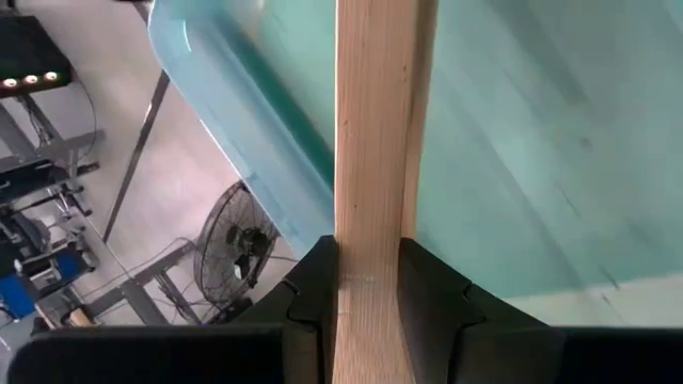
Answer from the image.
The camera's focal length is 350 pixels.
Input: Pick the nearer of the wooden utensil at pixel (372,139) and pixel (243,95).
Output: the wooden utensil at pixel (372,139)
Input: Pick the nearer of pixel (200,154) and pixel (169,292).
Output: pixel (200,154)
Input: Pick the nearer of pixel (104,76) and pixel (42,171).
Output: pixel (104,76)
